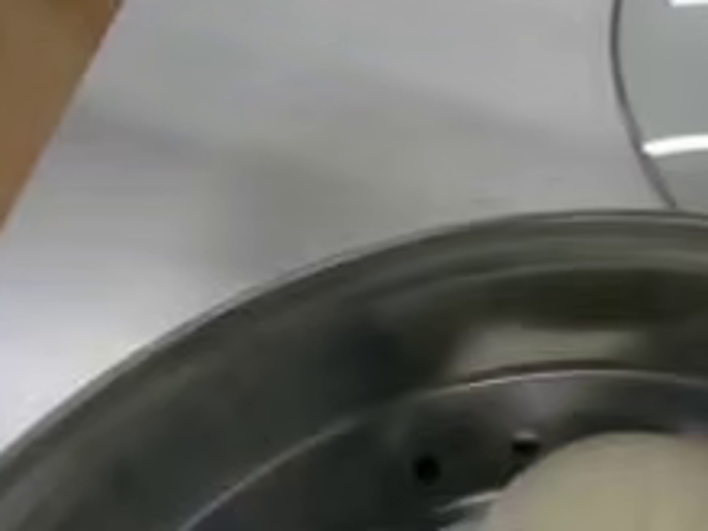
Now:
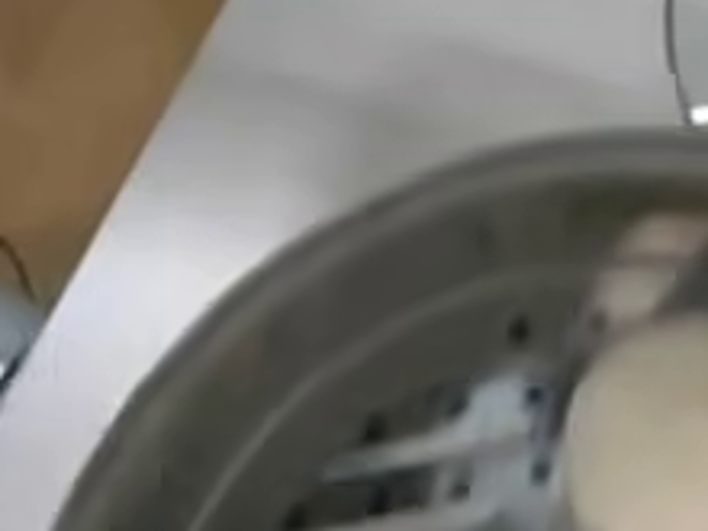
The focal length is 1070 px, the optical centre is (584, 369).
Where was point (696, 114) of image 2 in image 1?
[651, 150]
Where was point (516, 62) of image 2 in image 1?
[440, 104]
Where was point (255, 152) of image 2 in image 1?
[134, 226]
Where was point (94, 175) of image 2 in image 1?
hidden
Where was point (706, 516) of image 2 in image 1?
out of view
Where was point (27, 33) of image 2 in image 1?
out of view
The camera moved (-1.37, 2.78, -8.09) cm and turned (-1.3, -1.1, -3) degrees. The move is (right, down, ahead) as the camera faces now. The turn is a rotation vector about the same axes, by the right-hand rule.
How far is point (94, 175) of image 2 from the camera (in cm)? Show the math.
Match in image 1: hidden, so can't triangulate
Depth ≈ 130.7 cm
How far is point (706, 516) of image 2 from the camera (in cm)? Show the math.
Match in image 1: out of view, so can't triangulate
Depth ≈ 28.4 cm
